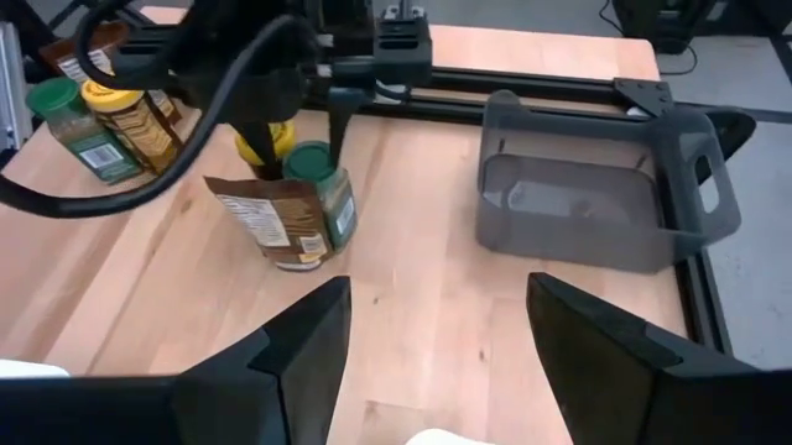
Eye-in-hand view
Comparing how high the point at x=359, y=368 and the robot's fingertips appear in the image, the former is lower.
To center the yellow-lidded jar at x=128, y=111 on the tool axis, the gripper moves 26 centimetres left and 2 centimetres up.
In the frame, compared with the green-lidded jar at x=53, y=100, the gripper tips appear lower.
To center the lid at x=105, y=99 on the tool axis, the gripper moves 27 centimetres left and 4 centimetres up.
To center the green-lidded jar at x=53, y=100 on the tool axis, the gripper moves 32 centimetres left and 3 centimetres up.
